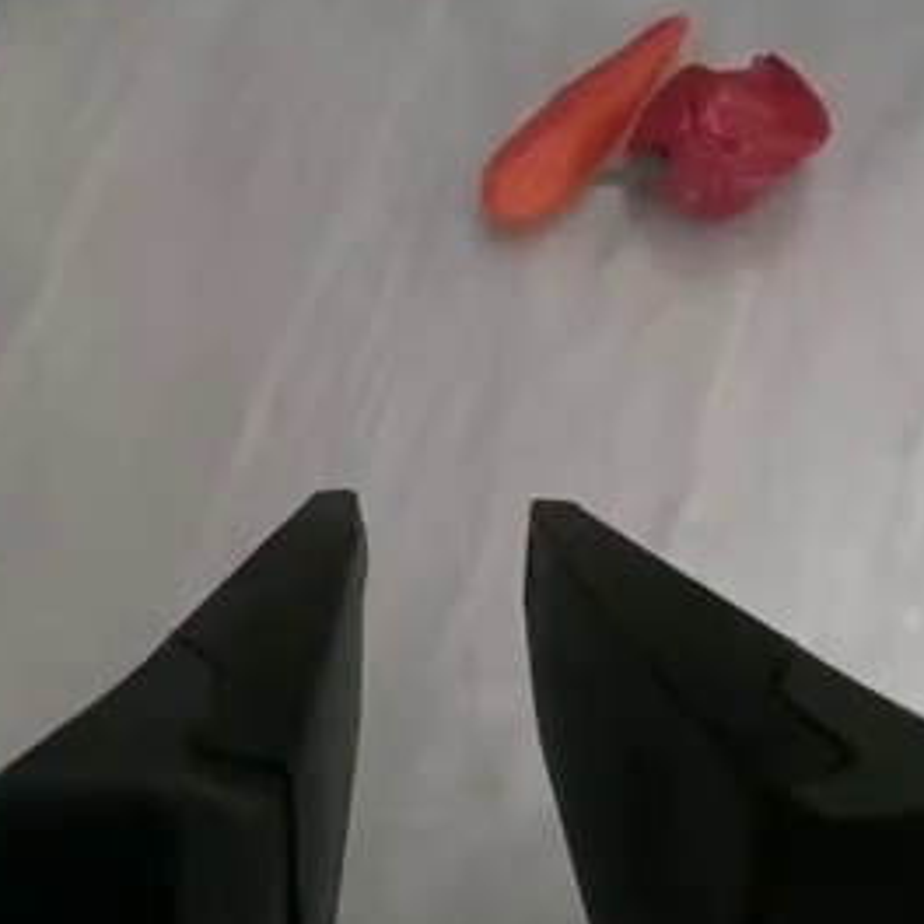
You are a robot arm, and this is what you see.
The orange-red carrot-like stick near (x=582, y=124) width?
Approximately 17 millimetres
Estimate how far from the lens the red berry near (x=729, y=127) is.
Approximately 198 millimetres
